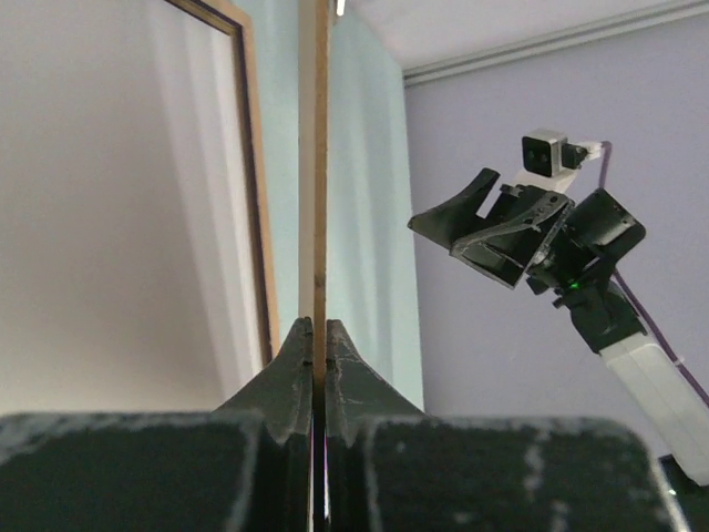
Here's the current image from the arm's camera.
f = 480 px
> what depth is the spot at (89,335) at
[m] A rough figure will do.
0.30 m
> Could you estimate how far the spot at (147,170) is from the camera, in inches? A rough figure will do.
14 in
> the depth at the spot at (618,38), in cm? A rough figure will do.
87 cm
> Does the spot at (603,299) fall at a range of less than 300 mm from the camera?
No
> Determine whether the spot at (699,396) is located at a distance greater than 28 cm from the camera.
Yes
